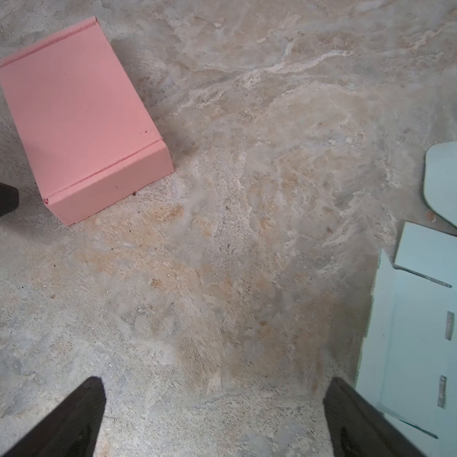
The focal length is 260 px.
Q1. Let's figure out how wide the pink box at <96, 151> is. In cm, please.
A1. 10.1 centimeters, roughly.

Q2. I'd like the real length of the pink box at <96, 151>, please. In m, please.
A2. It's 0.159 meters long.

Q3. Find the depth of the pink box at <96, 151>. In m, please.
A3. I'd say 0.207 meters.

